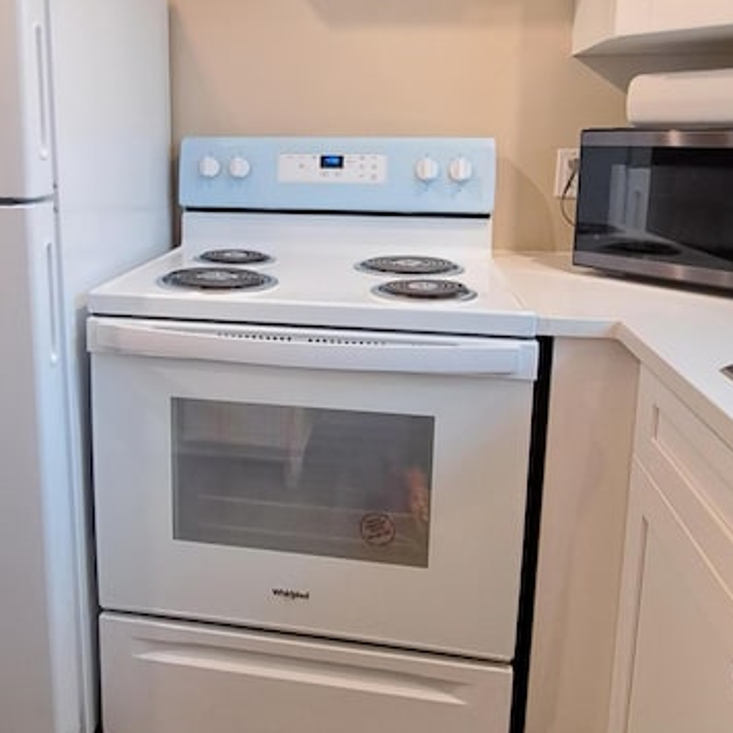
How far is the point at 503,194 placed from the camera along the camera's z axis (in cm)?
197

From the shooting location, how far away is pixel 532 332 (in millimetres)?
1316

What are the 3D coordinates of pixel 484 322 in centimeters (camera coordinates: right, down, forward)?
(19, -8, 131)

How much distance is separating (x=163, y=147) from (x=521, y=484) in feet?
3.94

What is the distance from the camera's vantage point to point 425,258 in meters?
1.76

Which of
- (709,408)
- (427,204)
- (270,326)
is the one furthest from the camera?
(427,204)

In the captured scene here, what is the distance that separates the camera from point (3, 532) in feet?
4.42

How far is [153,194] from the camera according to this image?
5.91 ft

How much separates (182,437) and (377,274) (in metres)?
0.53

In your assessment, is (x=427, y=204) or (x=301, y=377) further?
(x=427, y=204)

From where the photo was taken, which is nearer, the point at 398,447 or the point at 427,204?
the point at 398,447

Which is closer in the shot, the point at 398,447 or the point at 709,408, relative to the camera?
the point at 709,408

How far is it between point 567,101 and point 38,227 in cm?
134

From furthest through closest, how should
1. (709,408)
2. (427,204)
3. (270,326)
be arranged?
(427,204), (270,326), (709,408)

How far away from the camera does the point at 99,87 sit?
1.40 metres

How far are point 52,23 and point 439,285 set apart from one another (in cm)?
86

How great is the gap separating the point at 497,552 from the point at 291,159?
1.01m

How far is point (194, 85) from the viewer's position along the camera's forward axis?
6.27 feet

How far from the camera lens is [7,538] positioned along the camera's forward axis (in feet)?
4.43

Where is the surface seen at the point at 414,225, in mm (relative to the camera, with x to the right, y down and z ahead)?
(115, -352, 1850)

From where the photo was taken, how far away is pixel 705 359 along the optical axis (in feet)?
3.73

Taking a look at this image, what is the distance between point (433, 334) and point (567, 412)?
27cm

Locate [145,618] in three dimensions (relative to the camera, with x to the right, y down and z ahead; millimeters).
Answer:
(-449, 497, 1538)
